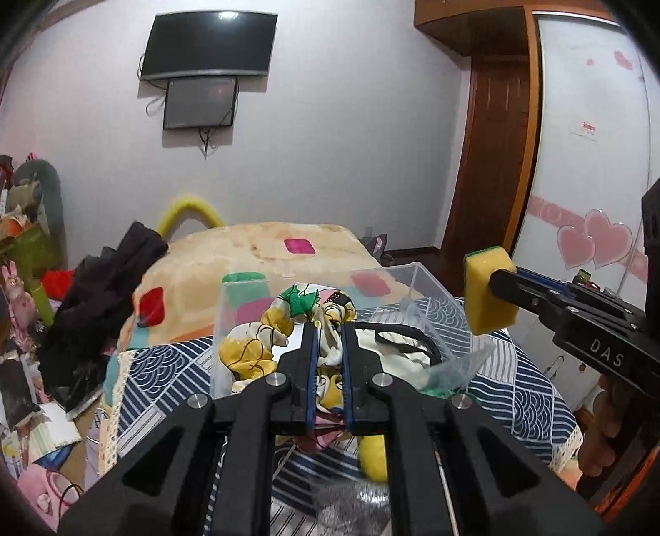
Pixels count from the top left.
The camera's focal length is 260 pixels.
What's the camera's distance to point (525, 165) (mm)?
918
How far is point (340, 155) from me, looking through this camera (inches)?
61.8
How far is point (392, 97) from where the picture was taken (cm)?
150.6
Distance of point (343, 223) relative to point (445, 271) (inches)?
40.5
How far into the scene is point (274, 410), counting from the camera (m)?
0.066
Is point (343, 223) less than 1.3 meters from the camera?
No
